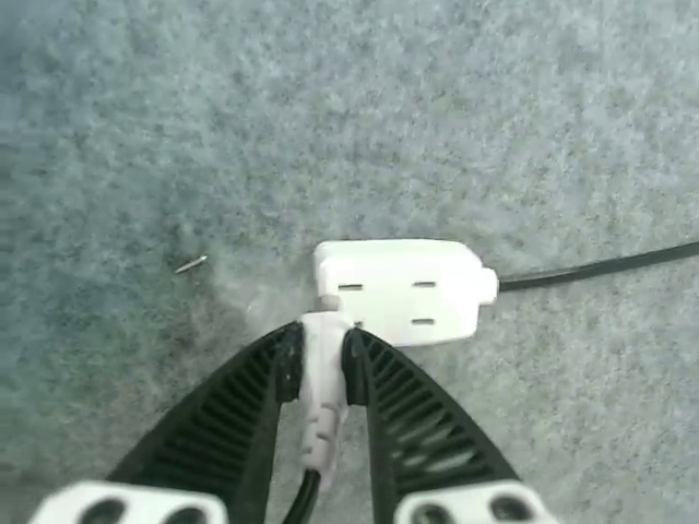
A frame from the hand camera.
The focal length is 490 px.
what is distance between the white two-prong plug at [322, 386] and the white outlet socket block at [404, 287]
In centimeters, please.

around 4.1cm

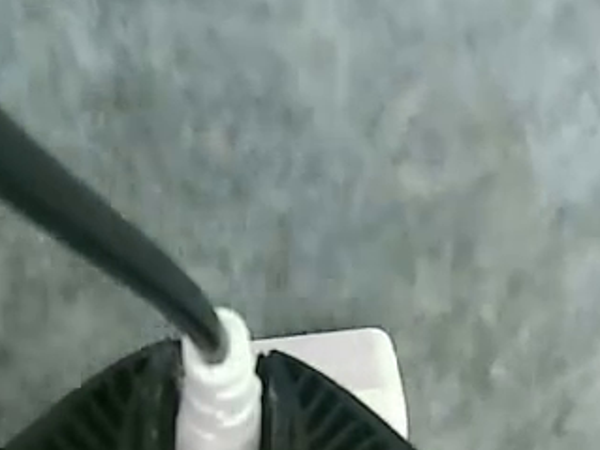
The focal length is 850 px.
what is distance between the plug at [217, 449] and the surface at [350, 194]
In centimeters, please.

around 4.9cm

